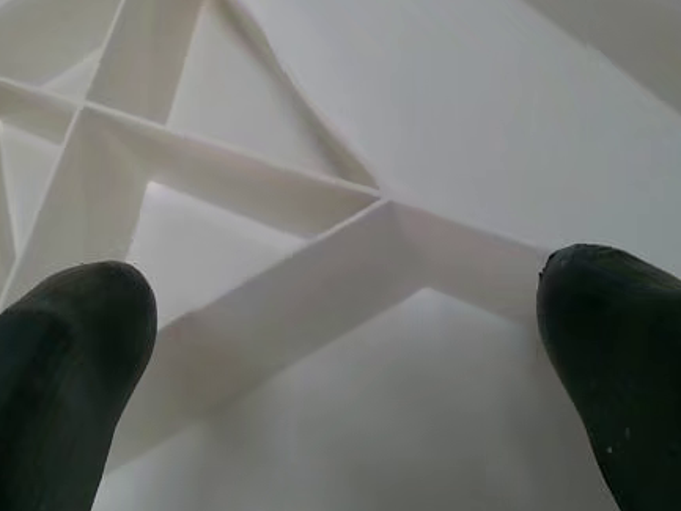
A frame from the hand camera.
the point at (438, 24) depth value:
157 mm.
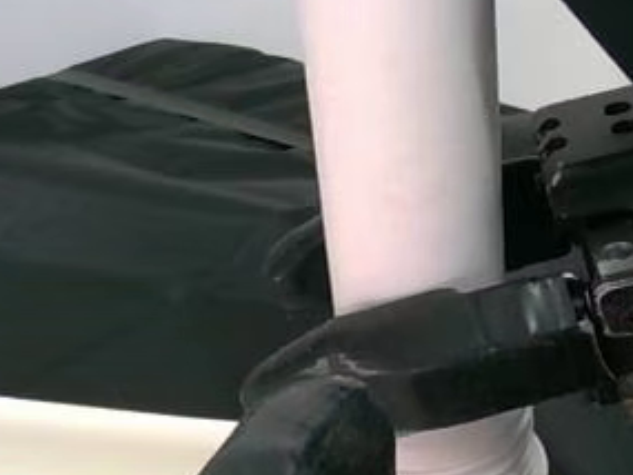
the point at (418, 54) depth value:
160 mm.
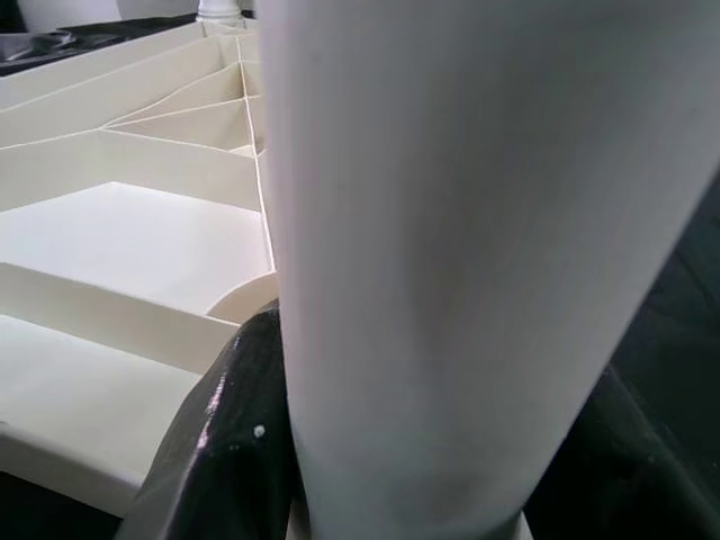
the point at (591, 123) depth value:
43 mm.
